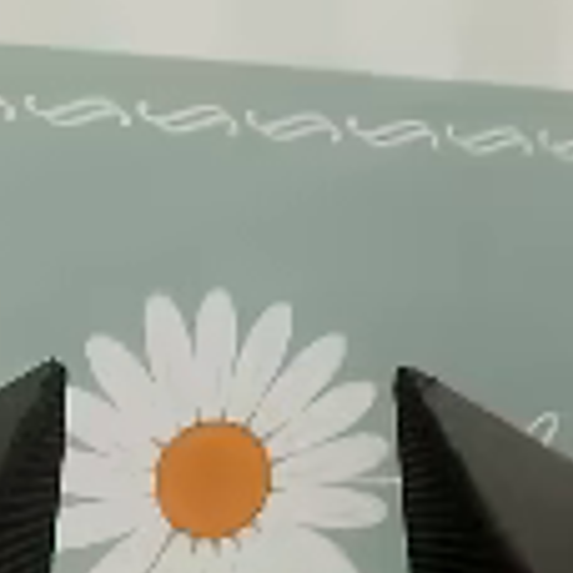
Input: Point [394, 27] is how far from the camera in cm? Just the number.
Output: 39.2
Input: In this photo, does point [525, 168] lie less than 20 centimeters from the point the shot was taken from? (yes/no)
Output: No
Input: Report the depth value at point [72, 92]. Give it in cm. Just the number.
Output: 36.3
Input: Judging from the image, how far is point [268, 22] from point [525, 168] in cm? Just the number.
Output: 10.2
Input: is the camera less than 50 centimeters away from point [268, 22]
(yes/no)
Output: Yes
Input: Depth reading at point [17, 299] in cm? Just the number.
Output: 36.4
